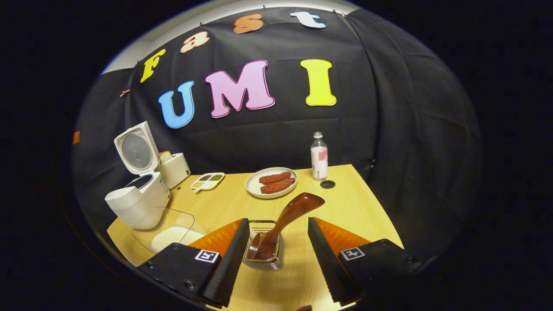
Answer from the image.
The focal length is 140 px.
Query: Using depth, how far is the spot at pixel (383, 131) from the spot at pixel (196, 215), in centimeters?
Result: ~97 cm
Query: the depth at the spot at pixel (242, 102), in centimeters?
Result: ~63 cm
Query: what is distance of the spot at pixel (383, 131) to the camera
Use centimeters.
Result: ~58 cm
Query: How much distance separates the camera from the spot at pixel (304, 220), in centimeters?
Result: ~32 cm
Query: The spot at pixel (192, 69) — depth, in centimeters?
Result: ~55 cm
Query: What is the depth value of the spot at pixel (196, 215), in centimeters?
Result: ~39 cm
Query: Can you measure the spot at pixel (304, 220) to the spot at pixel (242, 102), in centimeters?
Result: ~64 cm
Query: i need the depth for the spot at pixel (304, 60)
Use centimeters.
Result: ~52 cm
